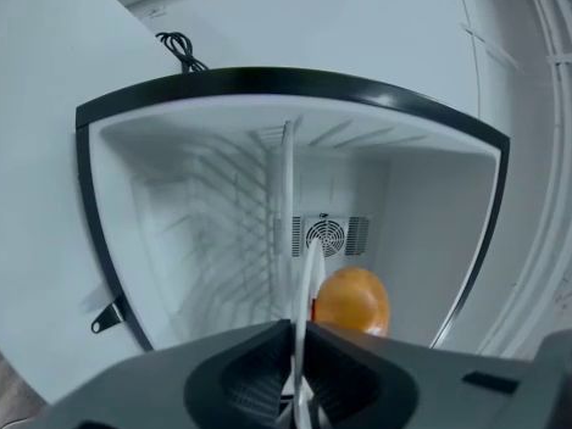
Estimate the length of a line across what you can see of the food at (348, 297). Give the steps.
True size ≈ 5.3 cm
Opposite edges: (318, 290), (390, 307)
Apparent size = √((390 − 318)² + (307 − 290)²) = 74 px
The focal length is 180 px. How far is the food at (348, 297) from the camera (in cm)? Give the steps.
Distance = focal length × true size / apparent size = 180 × 5.3 / 74 = 12.9 cm
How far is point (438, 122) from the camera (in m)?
0.123
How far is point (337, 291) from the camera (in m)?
0.123
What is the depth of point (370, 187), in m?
0.348
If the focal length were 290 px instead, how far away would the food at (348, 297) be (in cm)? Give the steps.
Distance = focal length × true size / apparent size = 290 × 5.3 / 74 = 20.8 cm
